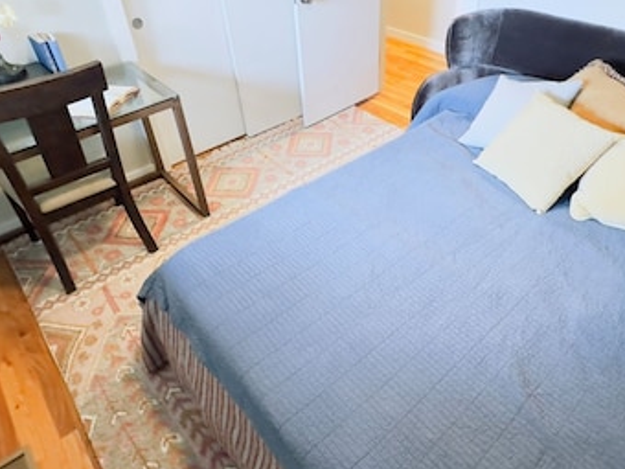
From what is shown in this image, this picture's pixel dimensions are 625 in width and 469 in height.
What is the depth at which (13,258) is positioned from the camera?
7.47 ft

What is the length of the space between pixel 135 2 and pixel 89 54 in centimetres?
34

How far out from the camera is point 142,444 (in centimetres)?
157

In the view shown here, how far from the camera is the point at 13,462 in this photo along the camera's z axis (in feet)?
5.09

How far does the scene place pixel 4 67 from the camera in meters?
1.93

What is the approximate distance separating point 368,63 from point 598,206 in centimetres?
210

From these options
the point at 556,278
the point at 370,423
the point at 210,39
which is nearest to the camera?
the point at 370,423

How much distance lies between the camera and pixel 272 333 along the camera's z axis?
4.00ft

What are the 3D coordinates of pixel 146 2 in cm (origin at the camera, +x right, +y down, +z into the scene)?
(-83, -119, 222)

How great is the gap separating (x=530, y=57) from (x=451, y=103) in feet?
1.48

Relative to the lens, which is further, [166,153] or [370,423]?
[166,153]

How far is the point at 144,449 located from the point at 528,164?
1.63 meters

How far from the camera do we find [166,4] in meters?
2.27

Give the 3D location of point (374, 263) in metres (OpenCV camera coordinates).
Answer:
(0.20, 0.08, 1.38)

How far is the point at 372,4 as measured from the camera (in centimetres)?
287

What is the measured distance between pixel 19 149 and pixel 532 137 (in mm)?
1974

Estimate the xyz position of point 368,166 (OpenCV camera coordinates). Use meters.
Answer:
(0.24, -0.29, 1.77)

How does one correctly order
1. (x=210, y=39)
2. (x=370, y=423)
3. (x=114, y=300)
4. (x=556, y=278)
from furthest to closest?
1. (x=210, y=39)
2. (x=114, y=300)
3. (x=556, y=278)
4. (x=370, y=423)

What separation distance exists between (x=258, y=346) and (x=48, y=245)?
48.7 inches

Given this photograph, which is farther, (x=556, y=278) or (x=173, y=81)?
(x=173, y=81)

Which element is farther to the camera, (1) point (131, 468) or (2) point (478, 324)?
(1) point (131, 468)

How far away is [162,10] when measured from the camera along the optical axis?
7.48 feet

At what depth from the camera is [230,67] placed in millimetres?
2647
